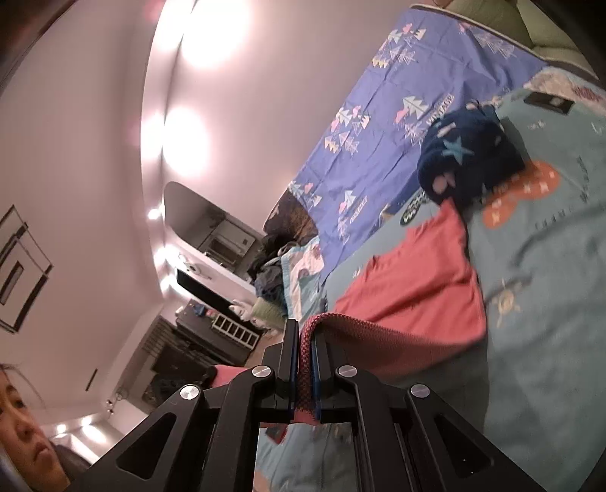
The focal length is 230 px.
<question>Which is nearer to the camera, would you say: the spot at x=199, y=249 or the spot at x=203, y=311?</question>
<answer>Looks like the spot at x=199, y=249.</answer>
<question>distance camera the spot at x=204, y=327</question>
<answer>4.24 metres.</answer>
<question>Tell me how far into the scene the spot at x=180, y=366 sits, measured from the camera.</question>
<answer>About 4.43 metres.</answer>
<question>Measure how far the spot at x=180, y=366 and the spot at x=204, y=327 are from each other.</question>
<answer>Just about 1.36 metres.</answer>
<question>What is the depth value of the spot at x=165, y=203?</question>
<answer>Around 2.56 metres.</answer>
<question>how much further back is the spot at x=298, y=161 compared to the spot at x=354, y=218</question>
<answer>Estimated 0.45 metres.</answer>
